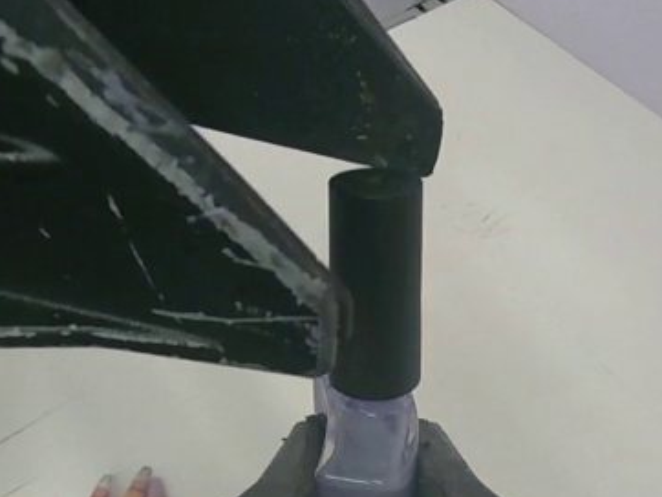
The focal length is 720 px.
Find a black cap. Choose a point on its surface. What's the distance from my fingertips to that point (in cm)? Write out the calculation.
Where the fingertips would meet: at (370, 438), depth ~ 14.9 cm
Black cap: at (377, 203), depth ~ 10.4 cm
Ahead = object depth - fingertip depth = 10.4 - 14.9 = -4.5 cm
Right of the fingertips ~ 0.1 cm
Down from the fingertips ~ -3.9 cm
Distance = sqrt(ahead**2 + right**2 + down**2) = sqrt((-4.5)**2 + 0.1**2 + (-3.9)**2) = 6.0 cm
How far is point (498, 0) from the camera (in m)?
0.79
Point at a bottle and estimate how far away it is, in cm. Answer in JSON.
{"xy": [364, 477], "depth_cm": 11.6}
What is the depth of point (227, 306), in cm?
8.4
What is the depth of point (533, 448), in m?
0.51
